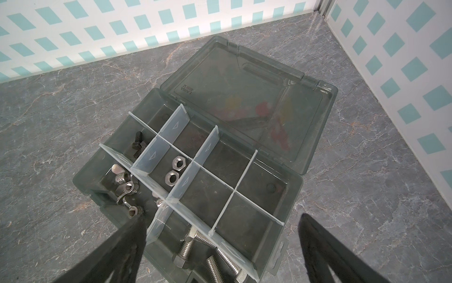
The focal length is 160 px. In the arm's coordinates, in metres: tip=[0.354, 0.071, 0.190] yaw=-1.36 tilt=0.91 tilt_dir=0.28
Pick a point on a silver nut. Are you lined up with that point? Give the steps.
Silver nut: at (179, 162)
Where the gripper would land, going straight down: (230, 218)
Error right in the picture ≈ -0.090 m
Error up in the picture ≈ 0.088 m
Picture right, in the arm's axes = (cos(yaw), sin(yaw)) = (cos(-1.36), sin(-1.36)) = (0.209, -0.978)
Picture up, in the arm's axes = (-sin(yaw), cos(yaw)) = (0.978, 0.209)
Move = error right × picture right + error up × picture up = -0.090 × (0.209, -0.978) + 0.088 × (0.978, 0.209) = (0.067, 0.106) m
Goal = tip + move = (0.354, 0.071) + (0.067, 0.106) = (0.421, 0.177) m
Length of the move = √(0.067² + 0.106²) = 0.125 m
Lined up (within 0.02 m)? 0.125 ≥ 0.02, so no
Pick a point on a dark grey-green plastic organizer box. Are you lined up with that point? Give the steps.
Dark grey-green plastic organizer box: at (237, 113)
Where the gripper would land, going straight down: (230, 218)
Error right in the picture ≈ 0.020 m
Error up in the picture ≈ 0.180 m
Picture right, in the arm's axes = (cos(yaw), sin(yaw)) = (cos(-1.36), sin(-1.36)) = (0.209, -0.978)
Picture up, in the arm's axes = (-sin(yaw), cos(yaw)) = (0.978, 0.209)
Move = error right × picture right + error up × picture up = 0.020 × (0.209, -0.978) + 0.180 × (0.978, 0.209) = (0.180, 0.018) m
Goal = tip + move = (0.354, 0.071) + (0.180, 0.018) = (0.534, 0.089) m
Length of the move = √(0.180² + 0.018²) = 0.181 m
Lined up (within 0.02 m)? 0.181 ≥ 0.02, so no
